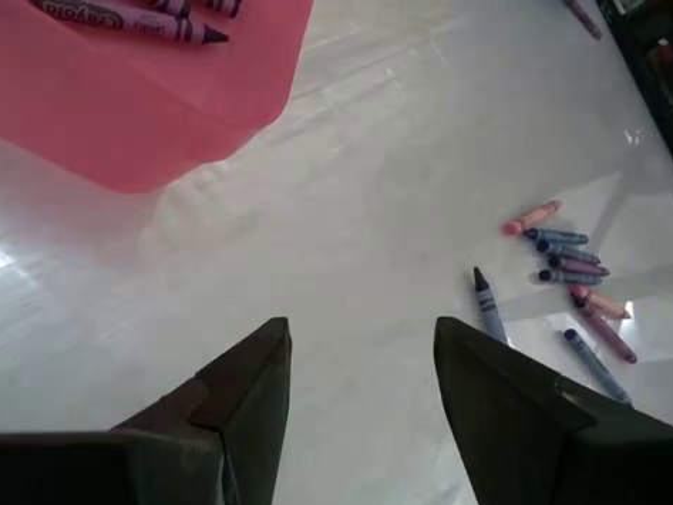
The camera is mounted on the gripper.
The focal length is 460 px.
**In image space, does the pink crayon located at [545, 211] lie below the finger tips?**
No

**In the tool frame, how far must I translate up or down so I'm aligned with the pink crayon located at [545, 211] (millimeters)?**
Down 29 mm

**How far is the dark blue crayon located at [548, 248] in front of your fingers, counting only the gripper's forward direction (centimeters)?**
21.1 cm

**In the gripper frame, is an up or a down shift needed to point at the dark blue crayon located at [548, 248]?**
Down

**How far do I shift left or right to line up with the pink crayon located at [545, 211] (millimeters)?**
Right 159 mm

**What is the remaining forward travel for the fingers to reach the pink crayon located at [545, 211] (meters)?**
0.241 m

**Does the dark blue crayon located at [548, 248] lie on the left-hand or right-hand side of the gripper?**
Right

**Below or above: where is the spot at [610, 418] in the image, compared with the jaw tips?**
Below

